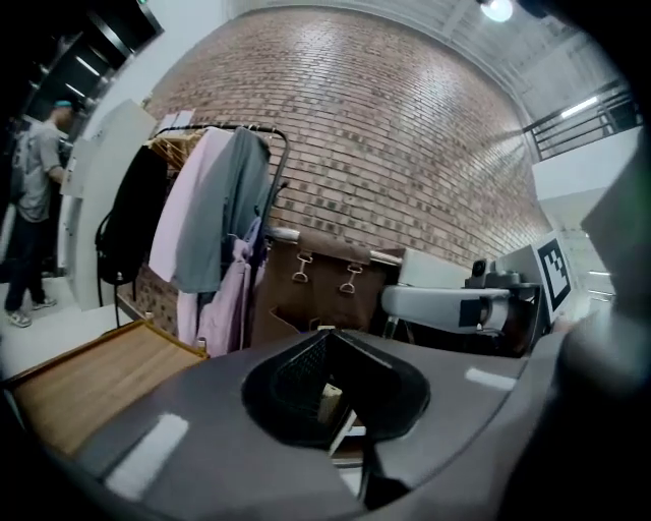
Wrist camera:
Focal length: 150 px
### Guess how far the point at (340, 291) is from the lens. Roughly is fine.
33 cm

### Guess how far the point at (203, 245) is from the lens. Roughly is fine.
34 cm

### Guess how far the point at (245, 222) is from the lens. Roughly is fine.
56 cm

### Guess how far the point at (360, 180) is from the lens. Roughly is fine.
83 cm

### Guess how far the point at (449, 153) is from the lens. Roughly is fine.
86 cm

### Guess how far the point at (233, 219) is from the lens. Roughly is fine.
50 cm

